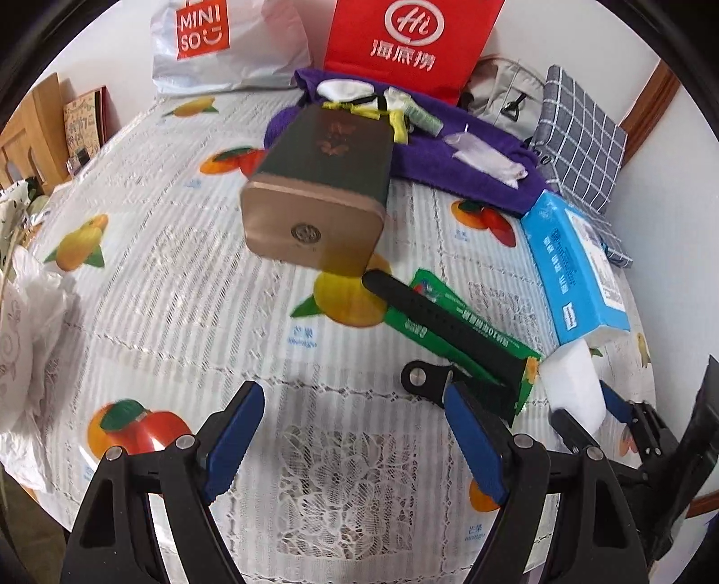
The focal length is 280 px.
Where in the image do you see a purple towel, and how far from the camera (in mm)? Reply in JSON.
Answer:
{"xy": [434, 166], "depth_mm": 227}

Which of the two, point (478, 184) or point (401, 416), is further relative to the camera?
point (478, 184)

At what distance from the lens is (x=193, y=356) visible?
138mm

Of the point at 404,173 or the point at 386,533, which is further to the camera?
the point at 404,173

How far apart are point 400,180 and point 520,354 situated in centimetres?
19.1

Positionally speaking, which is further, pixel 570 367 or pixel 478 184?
pixel 478 184

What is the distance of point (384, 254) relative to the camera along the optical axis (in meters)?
0.201

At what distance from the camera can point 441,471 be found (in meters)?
0.142

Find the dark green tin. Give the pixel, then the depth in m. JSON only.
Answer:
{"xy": [319, 192], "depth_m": 0.129}

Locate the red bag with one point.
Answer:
(404, 40)

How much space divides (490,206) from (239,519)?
0.350m

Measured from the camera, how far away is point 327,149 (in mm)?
146

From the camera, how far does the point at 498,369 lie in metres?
0.166

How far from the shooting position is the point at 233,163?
0.691 feet

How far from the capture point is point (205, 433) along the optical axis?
0.073 metres

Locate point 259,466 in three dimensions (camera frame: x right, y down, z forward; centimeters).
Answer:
(-5.0, 8.0, 12.2)

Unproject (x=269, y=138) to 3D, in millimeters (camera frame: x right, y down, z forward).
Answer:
(-79, -160, 210)

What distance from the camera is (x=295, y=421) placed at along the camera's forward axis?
0.138 m

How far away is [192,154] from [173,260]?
0.138 metres

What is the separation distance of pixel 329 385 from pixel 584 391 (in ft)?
0.648
